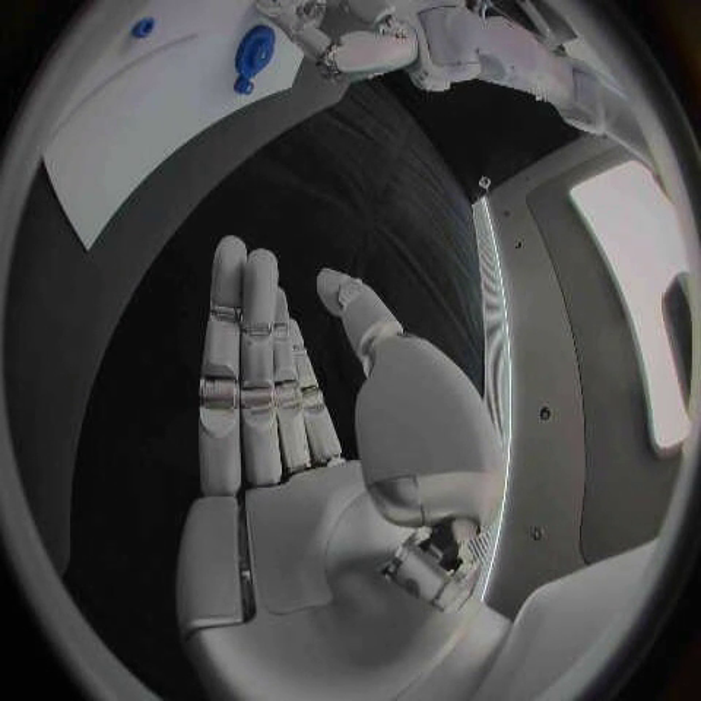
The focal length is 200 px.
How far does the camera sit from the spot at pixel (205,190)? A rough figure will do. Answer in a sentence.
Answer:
That's 240mm.
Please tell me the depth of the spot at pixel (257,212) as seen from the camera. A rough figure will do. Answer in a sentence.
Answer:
The spot at pixel (257,212) sits about 304mm away.
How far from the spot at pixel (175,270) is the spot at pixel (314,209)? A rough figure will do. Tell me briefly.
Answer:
280mm or so.
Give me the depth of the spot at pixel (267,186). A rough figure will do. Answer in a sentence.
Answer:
It's roughly 320mm from the lens.
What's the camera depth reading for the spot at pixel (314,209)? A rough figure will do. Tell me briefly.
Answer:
Looks like 369mm.
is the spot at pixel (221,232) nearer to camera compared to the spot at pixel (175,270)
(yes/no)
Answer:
No.
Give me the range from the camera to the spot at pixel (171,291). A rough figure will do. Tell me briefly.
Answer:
Roughly 215mm from the viewpoint.
